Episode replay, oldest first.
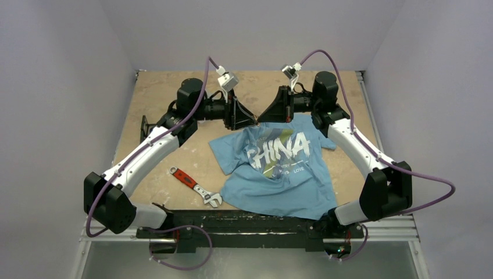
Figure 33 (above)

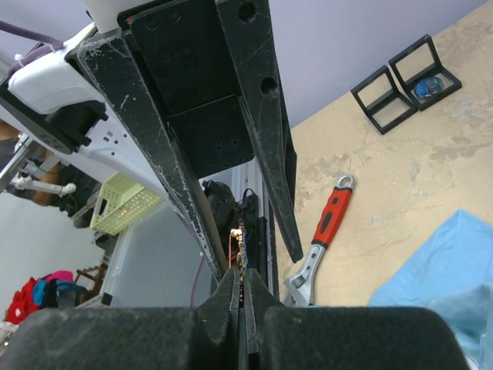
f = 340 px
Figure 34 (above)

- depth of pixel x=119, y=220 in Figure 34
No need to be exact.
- 1.08 m
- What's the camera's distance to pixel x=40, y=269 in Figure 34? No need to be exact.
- 2.61 m
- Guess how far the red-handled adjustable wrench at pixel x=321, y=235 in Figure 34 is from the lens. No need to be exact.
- 0.52 m
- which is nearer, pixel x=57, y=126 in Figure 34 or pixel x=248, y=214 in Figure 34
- Pixel x=57, y=126 in Figure 34
